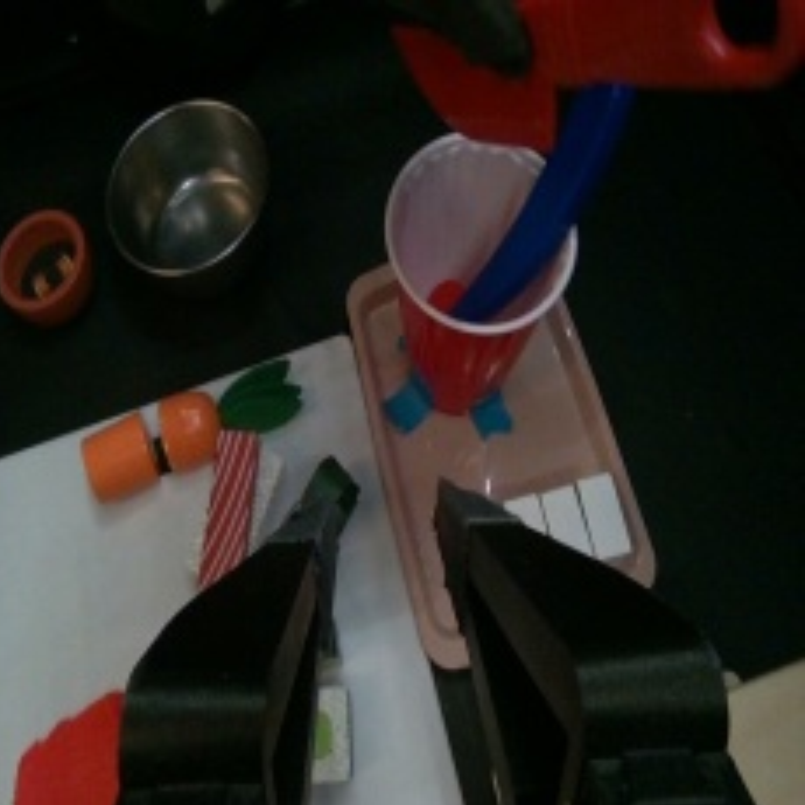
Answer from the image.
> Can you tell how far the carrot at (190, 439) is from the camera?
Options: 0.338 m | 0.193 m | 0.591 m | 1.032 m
0.338 m
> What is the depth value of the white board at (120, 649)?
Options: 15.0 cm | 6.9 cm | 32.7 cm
32.7 cm
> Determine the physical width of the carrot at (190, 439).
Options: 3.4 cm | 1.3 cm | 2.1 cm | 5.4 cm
3.4 cm
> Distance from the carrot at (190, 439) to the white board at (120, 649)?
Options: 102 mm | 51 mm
102 mm
